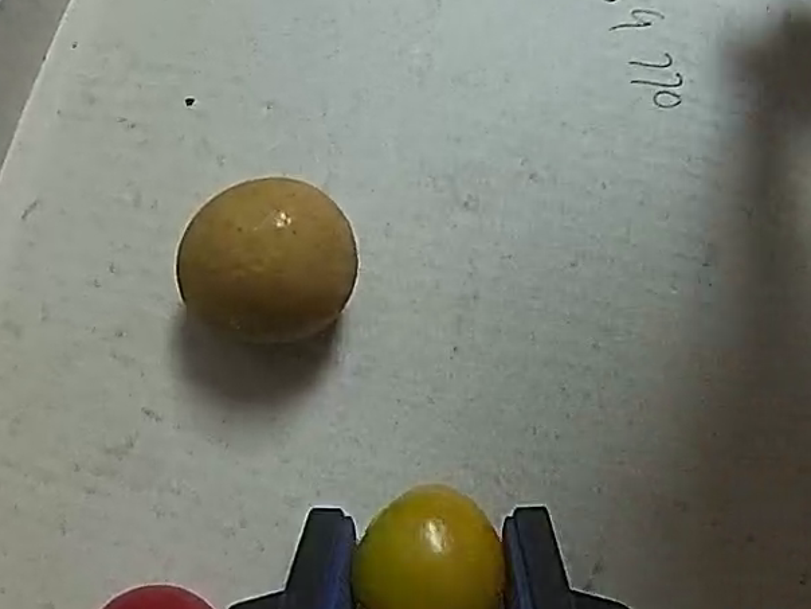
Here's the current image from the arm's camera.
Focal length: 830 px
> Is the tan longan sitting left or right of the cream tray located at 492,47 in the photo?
Left
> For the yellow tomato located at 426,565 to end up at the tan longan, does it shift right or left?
Left
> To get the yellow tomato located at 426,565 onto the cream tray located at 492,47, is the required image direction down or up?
Up
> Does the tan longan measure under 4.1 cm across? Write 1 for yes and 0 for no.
1
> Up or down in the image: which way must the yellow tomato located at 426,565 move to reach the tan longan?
Up
